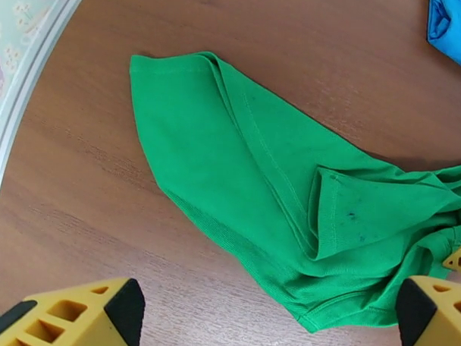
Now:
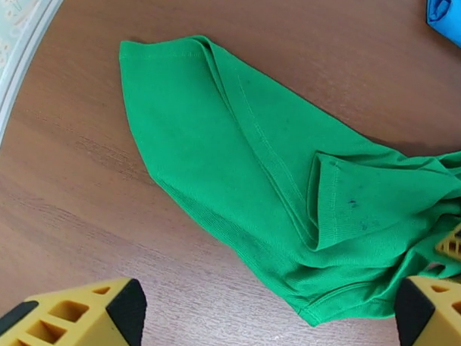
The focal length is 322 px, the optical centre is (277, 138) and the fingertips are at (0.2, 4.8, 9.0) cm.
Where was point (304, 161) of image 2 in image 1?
[306, 174]
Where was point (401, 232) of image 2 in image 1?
[397, 243]
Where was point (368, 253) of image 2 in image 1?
[365, 263]
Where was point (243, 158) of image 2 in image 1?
[247, 170]
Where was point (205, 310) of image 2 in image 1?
[207, 315]
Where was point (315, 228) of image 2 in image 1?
[315, 239]
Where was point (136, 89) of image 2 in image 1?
[145, 101]
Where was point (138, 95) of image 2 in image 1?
[147, 107]
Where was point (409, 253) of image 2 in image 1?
[403, 263]
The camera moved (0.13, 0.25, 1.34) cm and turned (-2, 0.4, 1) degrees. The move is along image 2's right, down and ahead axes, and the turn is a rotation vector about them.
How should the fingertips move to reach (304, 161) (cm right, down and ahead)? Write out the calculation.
In image 1: (306, 174)
Lens distortion: small
Without the rotation = (306, 174) rotated by (2, -0.4, -1) degrees = (304, 162)
Parallax in y = 162 - 161 = 1 px, too small to triangulate
Depth by eye ~ 30.2 cm
Right of the camera = (x - centre x) * depth / focal length = (304 - 277) * 30.2 / 322 = 2.5 cm
Down from the camera = (y - centre y) * depth / focal length = (161 - 138) * 30.2 / 322 = 2.2 cm
Offset = (right, down, depth) - fingertips = (2.5, 2.2, 30.2) - (0.2, 4.8, 9.0) = (2.3, -2.6, 21.2) cm
Between the fingers? no
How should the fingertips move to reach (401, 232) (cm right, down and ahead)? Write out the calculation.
In image 1: (397, 243)
Lens distortion: small
Without the rotation = (397, 243) rotated by (2, -0.4, -1) degrees = (395, 228)
Parallax in x = 395 - 401 = -6 px, too small to triangulate
Depth by eye ~ 29.7 cm
Right of the camera ~ 12.7 cm
Down from the camera ~ 9.6 cm
Offset = (right, down, depth) - fingertips = (12.7, 9.6, 29.7) - (0.2, 4.8, 9.0) = (12.5, 4.8, 20.7) cm
Between the fingers? no
